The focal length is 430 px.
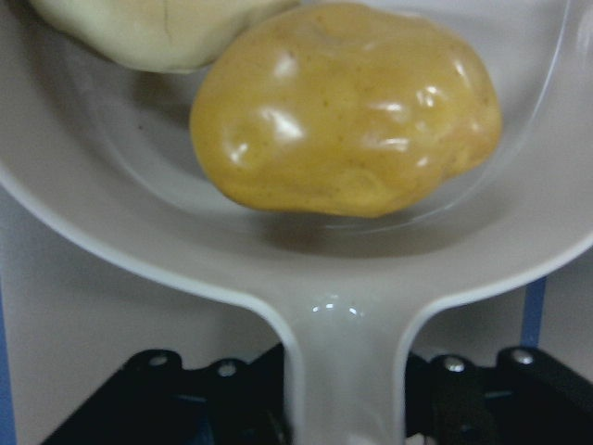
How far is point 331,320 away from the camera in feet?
0.408

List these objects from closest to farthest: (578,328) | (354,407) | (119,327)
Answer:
(354,407)
(119,327)
(578,328)

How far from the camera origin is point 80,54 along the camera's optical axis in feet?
0.523

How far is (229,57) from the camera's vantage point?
131 millimetres

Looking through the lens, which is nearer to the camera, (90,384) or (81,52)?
(81,52)

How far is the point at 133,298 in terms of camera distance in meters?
0.180

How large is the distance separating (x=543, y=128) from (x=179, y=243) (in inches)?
5.98

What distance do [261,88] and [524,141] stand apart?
120 mm

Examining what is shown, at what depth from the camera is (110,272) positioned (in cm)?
17.7

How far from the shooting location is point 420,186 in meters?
0.135

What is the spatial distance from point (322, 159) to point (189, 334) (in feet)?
0.345

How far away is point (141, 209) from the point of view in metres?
0.161

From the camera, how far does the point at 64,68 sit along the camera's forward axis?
158mm

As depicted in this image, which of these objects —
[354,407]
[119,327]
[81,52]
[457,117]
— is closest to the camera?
[354,407]

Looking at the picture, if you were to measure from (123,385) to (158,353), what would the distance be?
0.046 feet

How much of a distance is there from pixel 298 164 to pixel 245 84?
2.8cm

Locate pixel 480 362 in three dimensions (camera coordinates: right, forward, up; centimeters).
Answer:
(8.6, 21.1, -6.9)

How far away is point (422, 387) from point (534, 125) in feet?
0.418

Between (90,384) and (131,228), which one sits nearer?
(131,228)

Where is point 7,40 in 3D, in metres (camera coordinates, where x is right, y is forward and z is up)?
(-0.097, 0.142, 0.060)

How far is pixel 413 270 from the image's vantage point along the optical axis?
14.8 cm

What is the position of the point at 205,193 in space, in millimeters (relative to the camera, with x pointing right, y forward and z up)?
(-40, 174, 11)

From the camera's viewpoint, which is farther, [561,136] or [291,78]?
[561,136]
